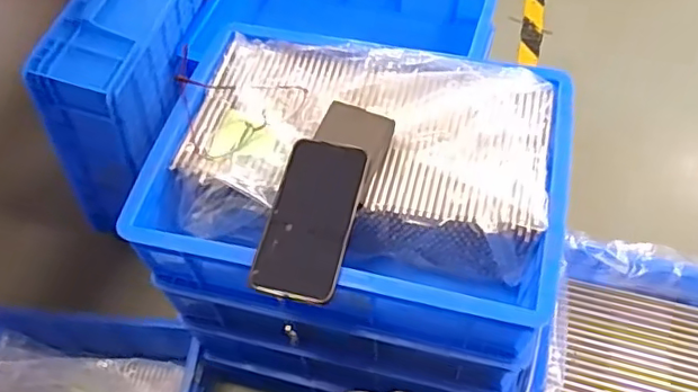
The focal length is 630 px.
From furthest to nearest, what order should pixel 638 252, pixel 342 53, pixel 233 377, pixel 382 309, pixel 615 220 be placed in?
pixel 615 220 → pixel 233 377 → pixel 638 252 → pixel 342 53 → pixel 382 309

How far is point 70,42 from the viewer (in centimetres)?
76.6

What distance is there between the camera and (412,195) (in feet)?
2.066

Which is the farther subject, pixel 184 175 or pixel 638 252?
pixel 638 252

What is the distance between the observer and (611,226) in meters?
0.991

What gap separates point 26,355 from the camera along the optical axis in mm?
863

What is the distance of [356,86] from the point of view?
2.277 feet

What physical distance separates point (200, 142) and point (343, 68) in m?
0.177

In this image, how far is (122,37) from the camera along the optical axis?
31.13 inches

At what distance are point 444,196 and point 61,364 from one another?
0.549 meters

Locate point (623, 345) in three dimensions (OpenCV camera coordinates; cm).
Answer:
(34.2, 18.6, 78.8)

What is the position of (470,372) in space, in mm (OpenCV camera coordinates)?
(135, 196, 703)

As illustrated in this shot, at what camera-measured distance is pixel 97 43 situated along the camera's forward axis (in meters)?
0.781

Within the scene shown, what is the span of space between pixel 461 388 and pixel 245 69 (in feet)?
1.423

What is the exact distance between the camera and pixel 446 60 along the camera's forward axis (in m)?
0.672

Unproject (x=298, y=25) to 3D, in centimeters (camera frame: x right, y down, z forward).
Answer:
(-8.6, -29.2, 108.3)

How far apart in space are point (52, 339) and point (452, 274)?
1.868 feet

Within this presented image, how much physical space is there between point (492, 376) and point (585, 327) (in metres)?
0.184

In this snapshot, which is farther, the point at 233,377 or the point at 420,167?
the point at 233,377

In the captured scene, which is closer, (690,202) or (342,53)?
(342,53)

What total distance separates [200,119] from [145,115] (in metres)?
0.194

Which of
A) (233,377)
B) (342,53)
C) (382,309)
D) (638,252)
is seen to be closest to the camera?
(382,309)

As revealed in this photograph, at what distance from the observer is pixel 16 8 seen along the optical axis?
1605 millimetres
